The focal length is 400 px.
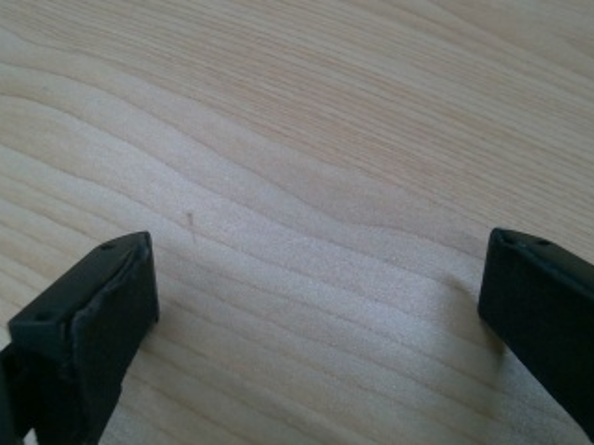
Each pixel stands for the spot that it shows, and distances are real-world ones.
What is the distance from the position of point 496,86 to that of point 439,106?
2.4 centimetres

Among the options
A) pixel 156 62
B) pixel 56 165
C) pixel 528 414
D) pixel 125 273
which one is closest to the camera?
pixel 125 273

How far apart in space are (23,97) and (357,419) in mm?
144

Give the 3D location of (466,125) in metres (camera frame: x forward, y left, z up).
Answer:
(0.133, -0.055, 0.032)

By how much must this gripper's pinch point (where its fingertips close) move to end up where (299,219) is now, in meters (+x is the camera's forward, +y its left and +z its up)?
(0.001, 0.005, 0.007)

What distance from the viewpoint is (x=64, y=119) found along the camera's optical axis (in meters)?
0.129

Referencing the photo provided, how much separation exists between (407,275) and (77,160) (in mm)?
103

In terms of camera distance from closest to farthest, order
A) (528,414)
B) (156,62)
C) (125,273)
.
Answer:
(125,273), (528,414), (156,62)

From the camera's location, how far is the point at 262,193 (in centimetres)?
11.8

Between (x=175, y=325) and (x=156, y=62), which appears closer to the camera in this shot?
(x=175, y=325)

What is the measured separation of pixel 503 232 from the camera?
0.277ft

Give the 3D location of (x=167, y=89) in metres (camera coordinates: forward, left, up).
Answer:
(0.136, 0.044, 0.045)

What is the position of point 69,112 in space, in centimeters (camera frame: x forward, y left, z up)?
(13.0, 7.5, 3.7)

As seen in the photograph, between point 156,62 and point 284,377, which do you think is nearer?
point 284,377

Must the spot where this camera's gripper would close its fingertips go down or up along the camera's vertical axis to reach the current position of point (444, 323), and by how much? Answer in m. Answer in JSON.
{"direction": "down", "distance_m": 0.019}

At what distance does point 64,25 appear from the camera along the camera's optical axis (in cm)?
15.1

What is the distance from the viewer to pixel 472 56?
0.487 ft

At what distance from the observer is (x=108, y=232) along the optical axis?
0.110 m

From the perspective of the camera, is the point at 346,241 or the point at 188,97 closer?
the point at 346,241

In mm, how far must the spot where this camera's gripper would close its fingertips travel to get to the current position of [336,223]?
8

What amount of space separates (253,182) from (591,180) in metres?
0.102

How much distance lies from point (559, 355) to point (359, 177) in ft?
0.225

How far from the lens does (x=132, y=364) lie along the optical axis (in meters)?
0.094

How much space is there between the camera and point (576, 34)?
15.6cm

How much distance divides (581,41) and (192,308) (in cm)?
17.0

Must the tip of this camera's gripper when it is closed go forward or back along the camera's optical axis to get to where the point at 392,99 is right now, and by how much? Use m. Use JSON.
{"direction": "forward", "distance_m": 0.024}

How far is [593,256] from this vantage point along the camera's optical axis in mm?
111
